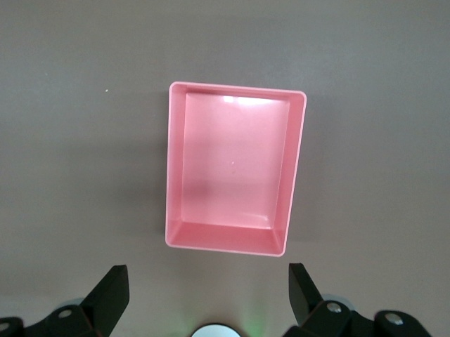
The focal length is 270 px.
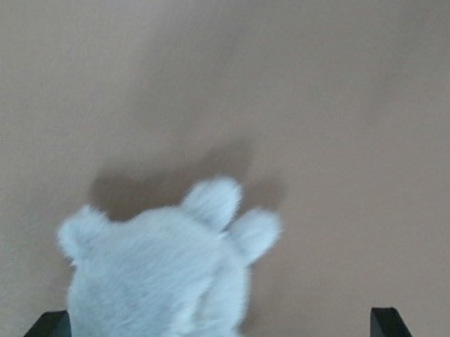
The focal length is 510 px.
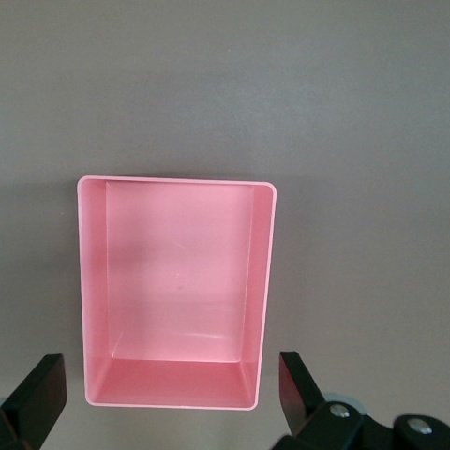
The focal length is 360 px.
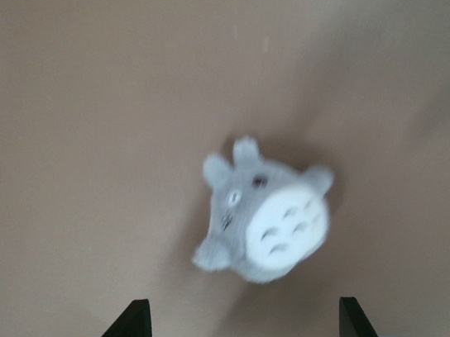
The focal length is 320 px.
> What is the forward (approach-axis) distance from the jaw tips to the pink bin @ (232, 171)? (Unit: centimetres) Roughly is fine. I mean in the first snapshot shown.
It's 45cm.
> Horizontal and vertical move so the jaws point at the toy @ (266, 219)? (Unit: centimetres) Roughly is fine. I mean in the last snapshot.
Shift it 1cm to the right and 3cm up.
